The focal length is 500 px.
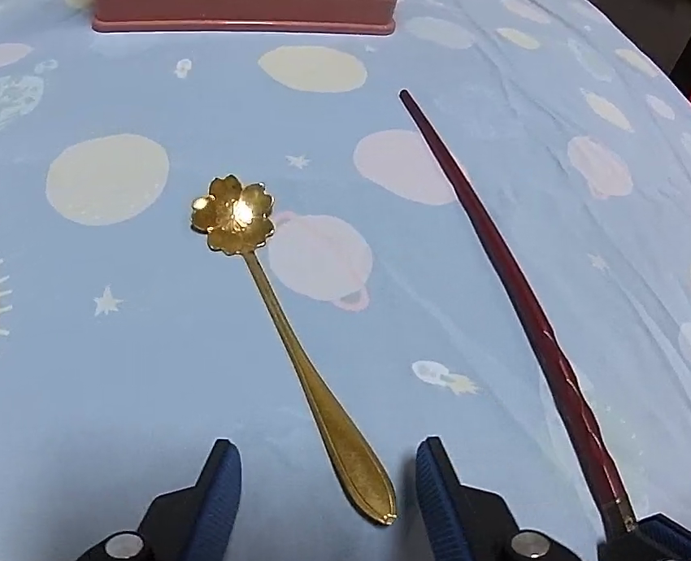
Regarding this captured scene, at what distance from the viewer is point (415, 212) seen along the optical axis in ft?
0.611

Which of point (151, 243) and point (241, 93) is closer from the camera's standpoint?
point (151, 243)

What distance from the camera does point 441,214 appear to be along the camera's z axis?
0.189 m

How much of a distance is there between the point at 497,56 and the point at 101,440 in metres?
0.305

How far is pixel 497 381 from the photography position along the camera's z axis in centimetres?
14.9

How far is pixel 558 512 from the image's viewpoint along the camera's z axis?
125 millimetres

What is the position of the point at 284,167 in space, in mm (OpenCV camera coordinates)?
(-23, -44, 188)

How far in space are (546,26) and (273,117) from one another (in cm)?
29.2

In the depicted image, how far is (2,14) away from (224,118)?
21.8cm

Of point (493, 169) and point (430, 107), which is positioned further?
point (430, 107)

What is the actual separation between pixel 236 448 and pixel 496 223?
0.431 ft

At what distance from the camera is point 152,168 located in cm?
17.7

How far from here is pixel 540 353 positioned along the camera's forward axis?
0.518ft

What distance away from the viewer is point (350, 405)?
0.136 meters

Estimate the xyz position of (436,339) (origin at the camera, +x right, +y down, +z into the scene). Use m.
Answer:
(0.028, 0.018, 0.154)

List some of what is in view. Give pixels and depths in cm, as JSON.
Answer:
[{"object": "flower-shaped bowl", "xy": [293, 337], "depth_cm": 14.5}]

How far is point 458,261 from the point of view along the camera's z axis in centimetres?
17.6

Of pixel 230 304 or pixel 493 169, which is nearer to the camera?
pixel 230 304
